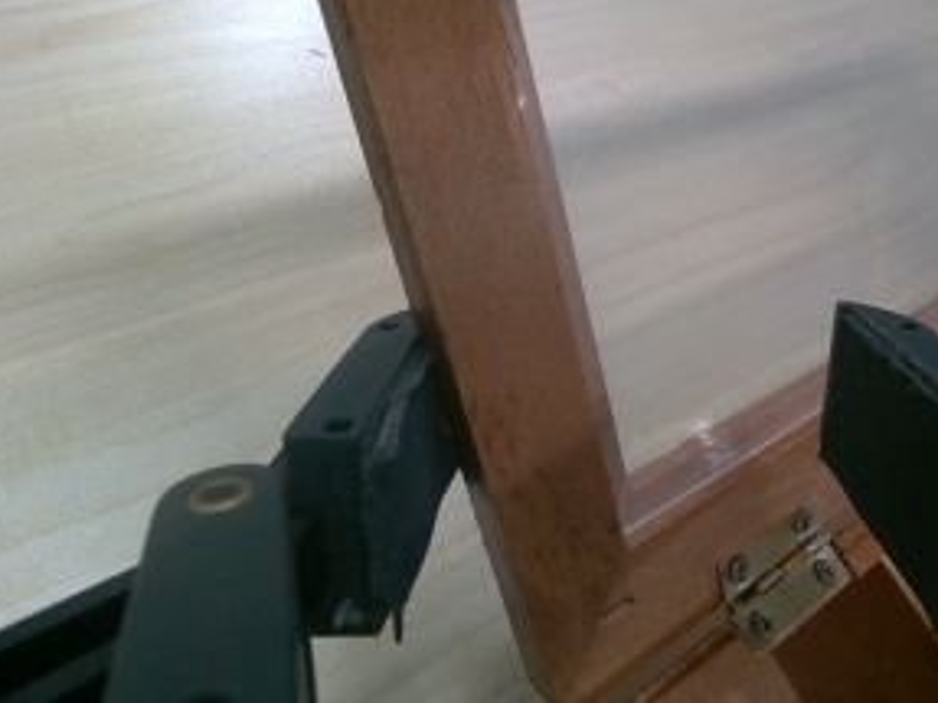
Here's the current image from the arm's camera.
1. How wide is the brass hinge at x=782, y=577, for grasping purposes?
Approximately 14 millimeters
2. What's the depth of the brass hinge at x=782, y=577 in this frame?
Approximately 103 millimeters
